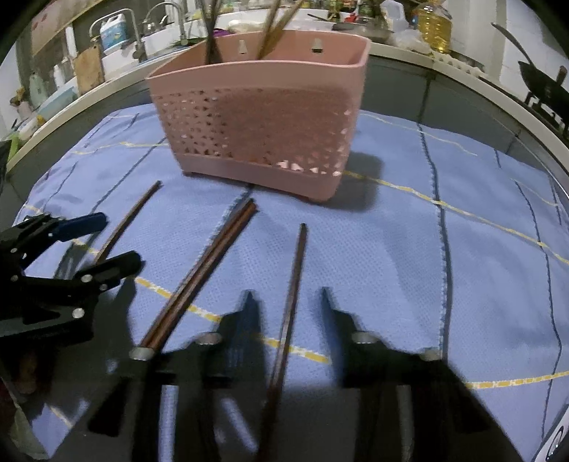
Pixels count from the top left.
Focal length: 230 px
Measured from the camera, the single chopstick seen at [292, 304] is 4.9 in away.
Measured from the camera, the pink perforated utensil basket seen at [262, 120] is 5.1 in away.
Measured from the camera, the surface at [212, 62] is 6.4 in away.
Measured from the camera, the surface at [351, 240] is 5.7 in away.
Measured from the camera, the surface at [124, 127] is 12.3 in away.
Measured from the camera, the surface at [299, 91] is 4.2 in away.
